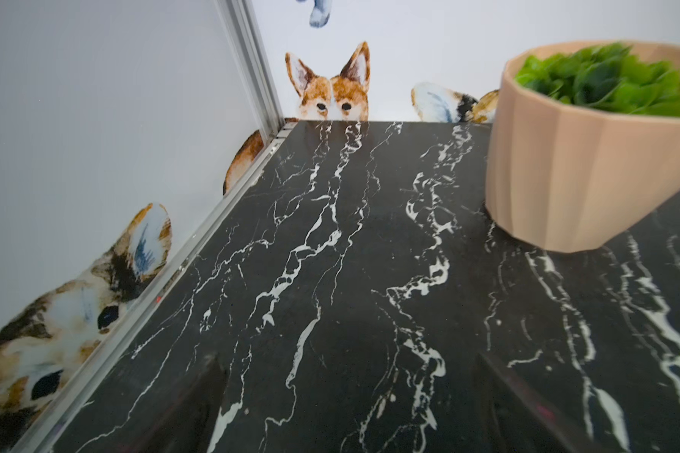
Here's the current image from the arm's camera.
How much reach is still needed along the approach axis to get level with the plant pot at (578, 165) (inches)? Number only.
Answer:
3.7
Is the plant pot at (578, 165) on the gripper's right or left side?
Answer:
right
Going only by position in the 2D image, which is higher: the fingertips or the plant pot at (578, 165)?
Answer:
the plant pot at (578, 165)
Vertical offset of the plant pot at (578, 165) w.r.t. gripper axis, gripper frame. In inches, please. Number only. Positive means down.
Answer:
-1.8
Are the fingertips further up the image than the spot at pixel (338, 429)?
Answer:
yes
